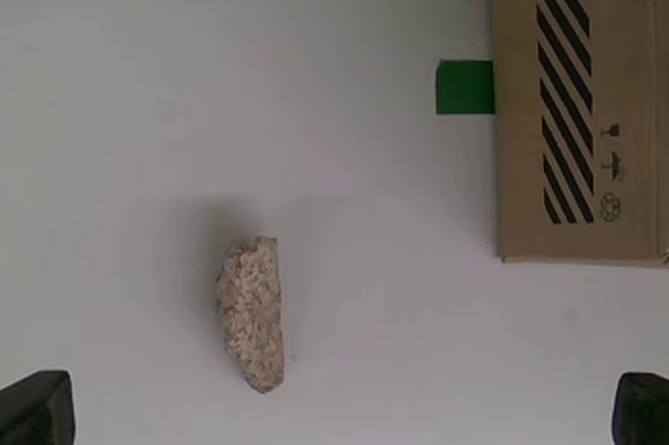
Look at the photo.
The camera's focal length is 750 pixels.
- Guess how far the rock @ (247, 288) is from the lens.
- From the lens, the rock @ (247, 288) is about 28.9 cm away.
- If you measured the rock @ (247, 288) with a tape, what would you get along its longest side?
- Measured end to end, the rock @ (247, 288) is approximately 6.1 cm.
